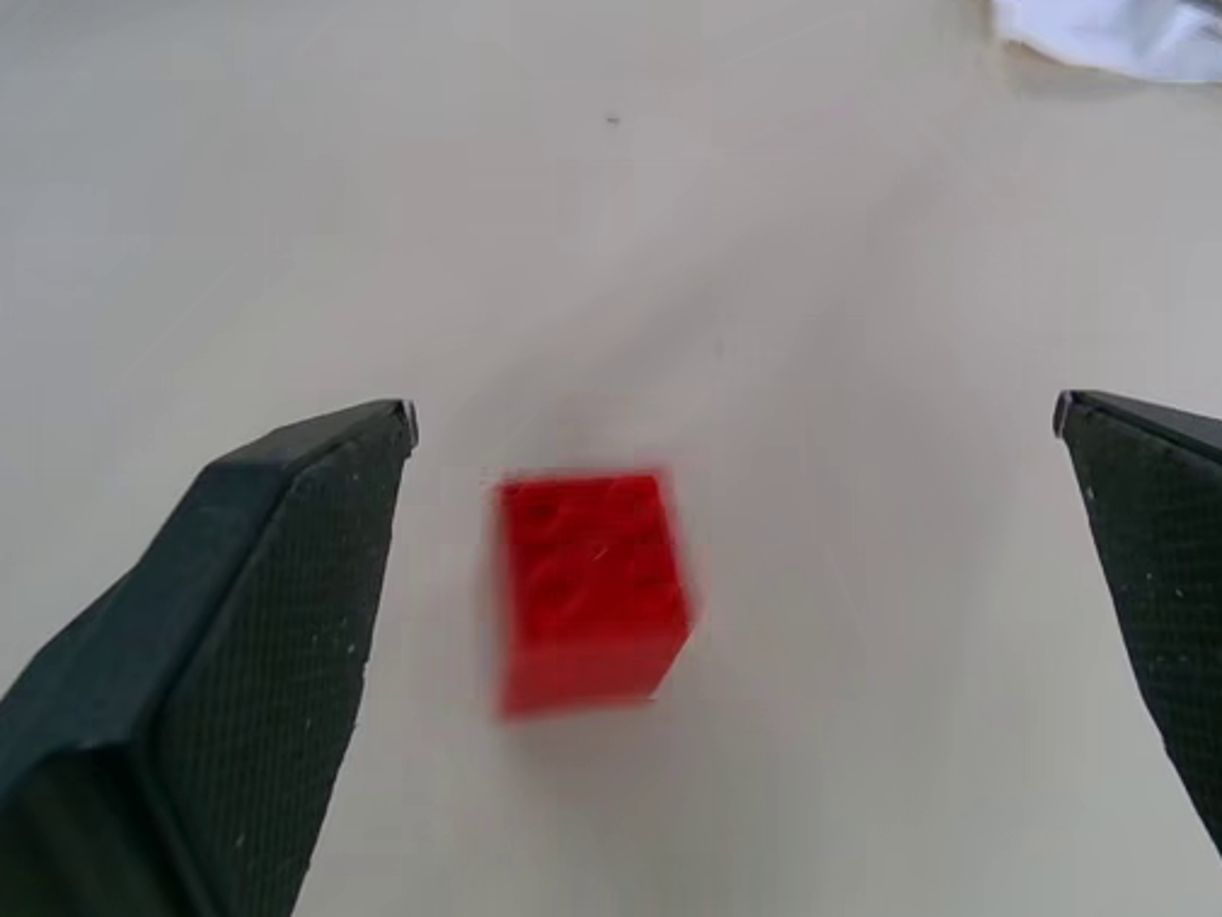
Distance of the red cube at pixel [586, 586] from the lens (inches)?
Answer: 6.5 in
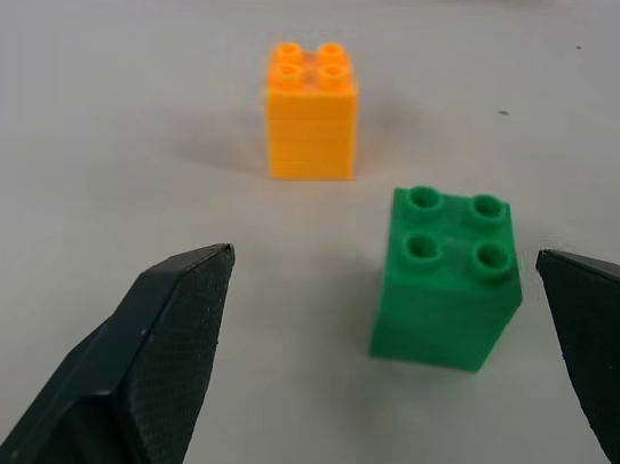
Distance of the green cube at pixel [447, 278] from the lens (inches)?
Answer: 4.1 in
